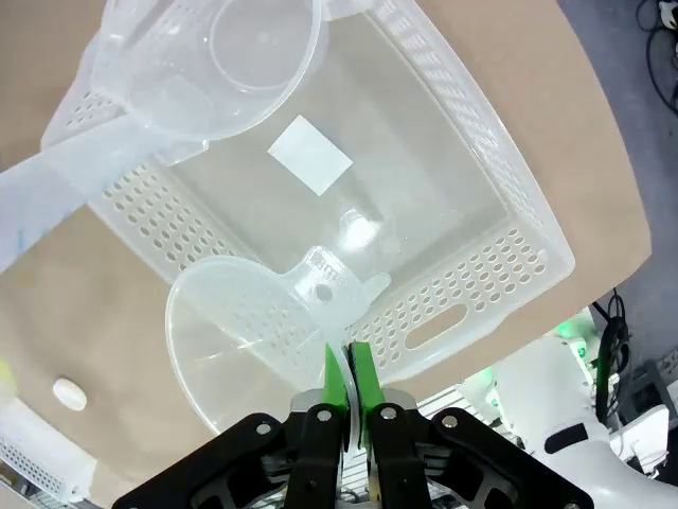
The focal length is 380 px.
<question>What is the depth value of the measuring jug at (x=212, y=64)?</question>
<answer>23.6 centimeters</answer>
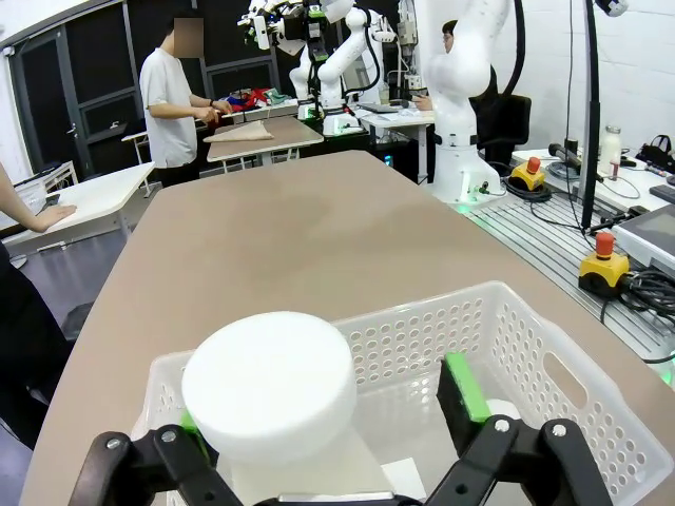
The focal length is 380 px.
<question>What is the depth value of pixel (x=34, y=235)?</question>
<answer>88.5 centimeters</answer>
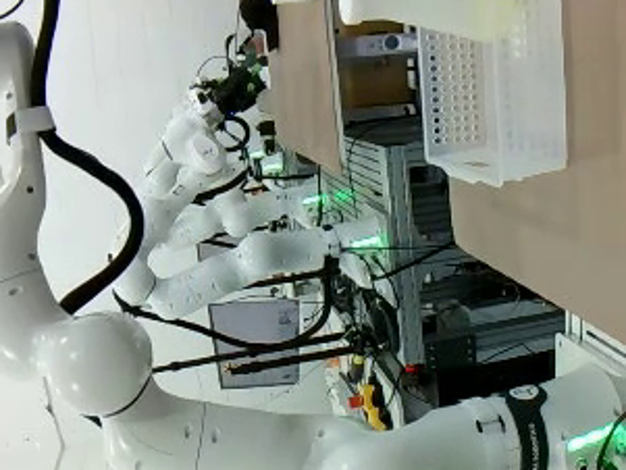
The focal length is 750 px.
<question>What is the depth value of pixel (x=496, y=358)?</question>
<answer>226.6 centimeters</answer>
